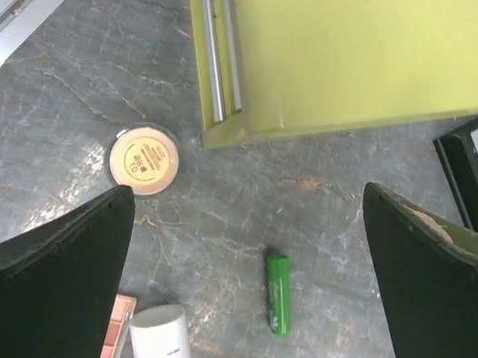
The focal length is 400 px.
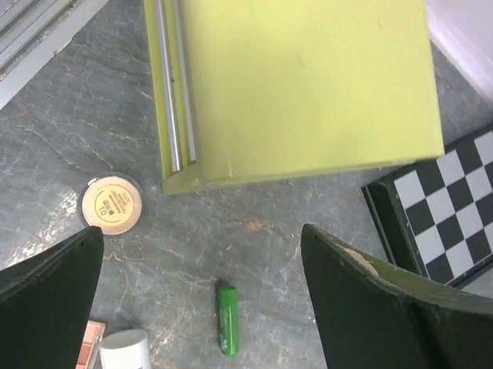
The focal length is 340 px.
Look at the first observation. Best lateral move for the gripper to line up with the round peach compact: left.
